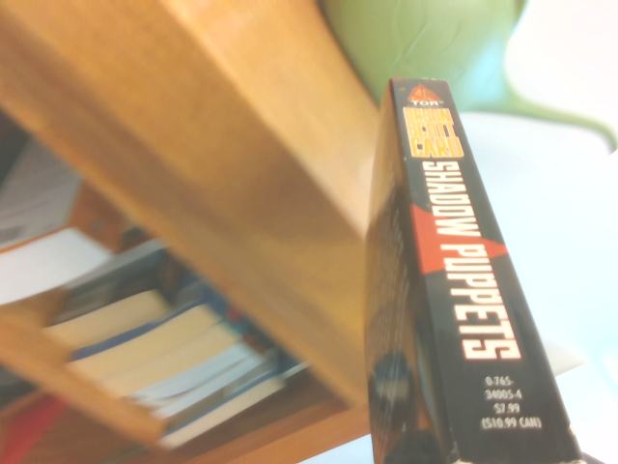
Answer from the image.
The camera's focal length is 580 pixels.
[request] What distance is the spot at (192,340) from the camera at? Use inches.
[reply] Approx. 18.9 inches.
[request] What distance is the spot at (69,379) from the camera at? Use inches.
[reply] Approx. 18.8 inches.
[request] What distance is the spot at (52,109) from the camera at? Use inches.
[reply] Approx. 10.3 inches.
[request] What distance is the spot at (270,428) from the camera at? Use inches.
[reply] Approx. 18.6 inches.
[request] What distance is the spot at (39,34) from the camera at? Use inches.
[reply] Approx. 9.3 inches.
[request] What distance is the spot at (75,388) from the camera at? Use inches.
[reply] Approx. 18.9 inches.
